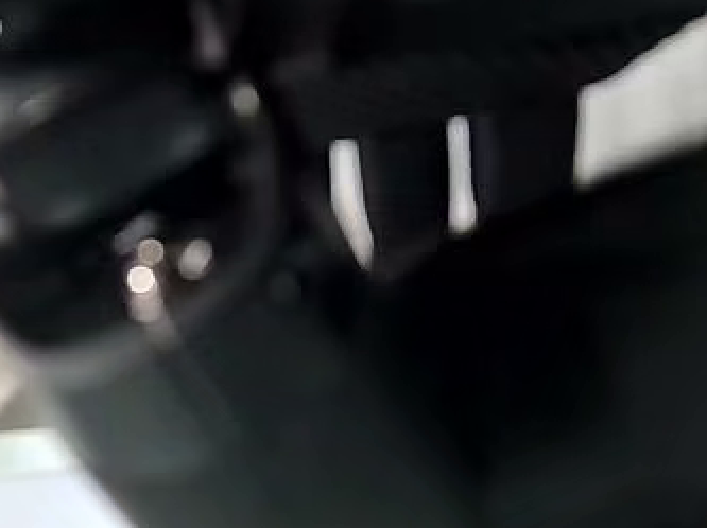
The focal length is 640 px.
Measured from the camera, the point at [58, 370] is 6.0 cm away.
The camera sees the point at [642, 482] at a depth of 6.9 cm.
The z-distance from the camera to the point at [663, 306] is 6.9 cm.
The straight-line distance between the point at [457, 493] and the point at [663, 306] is 3.0 cm.
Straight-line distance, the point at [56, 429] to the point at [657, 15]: 7.6 cm.
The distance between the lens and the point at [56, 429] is 6.6 cm.
